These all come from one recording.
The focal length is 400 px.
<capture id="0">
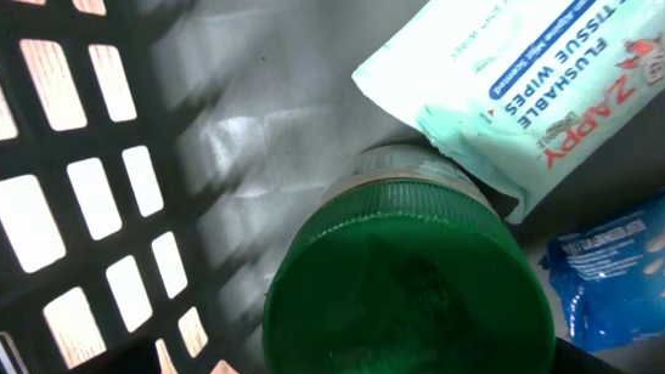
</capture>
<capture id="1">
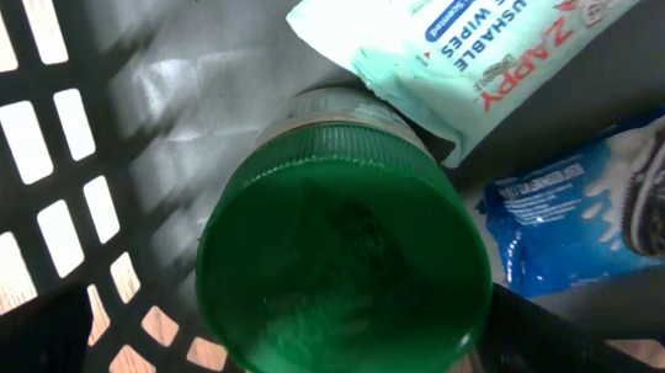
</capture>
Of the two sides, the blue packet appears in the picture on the right.
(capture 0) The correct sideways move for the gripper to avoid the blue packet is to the left.
